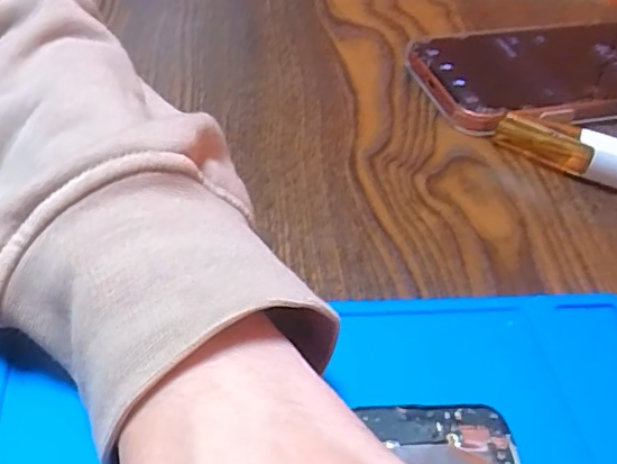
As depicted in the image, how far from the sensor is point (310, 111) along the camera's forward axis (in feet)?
1.104

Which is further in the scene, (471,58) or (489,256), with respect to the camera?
(471,58)

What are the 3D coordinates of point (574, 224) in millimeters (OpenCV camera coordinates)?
(116, -3, 294)

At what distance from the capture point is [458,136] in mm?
335

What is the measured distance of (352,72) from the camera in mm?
369

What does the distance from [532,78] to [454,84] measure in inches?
2.74

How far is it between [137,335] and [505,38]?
0.989ft

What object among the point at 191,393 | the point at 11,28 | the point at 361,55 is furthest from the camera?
the point at 361,55

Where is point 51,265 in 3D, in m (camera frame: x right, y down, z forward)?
(-0.072, 0.009, 0.182)

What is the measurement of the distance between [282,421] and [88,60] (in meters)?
0.169

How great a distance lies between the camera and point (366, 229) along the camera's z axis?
0.275 meters

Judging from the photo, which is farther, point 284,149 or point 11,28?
point 284,149

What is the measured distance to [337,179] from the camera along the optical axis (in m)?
0.299

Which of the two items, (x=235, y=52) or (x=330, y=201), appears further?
(x=235, y=52)

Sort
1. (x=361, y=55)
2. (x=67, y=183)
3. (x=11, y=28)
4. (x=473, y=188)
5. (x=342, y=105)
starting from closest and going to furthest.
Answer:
(x=67, y=183) < (x=11, y=28) < (x=473, y=188) < (x=342, y=105) < (x=361, y=55)

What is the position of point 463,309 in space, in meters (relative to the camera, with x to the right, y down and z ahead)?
(0.058, 0.029, 0.246)

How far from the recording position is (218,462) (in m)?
0.137

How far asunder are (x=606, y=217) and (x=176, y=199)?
202 millimetres

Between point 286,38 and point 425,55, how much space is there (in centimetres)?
8.1

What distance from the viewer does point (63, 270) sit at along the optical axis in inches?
7.09

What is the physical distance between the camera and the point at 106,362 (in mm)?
165

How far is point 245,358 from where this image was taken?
0.163m

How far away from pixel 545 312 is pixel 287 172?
123 mm
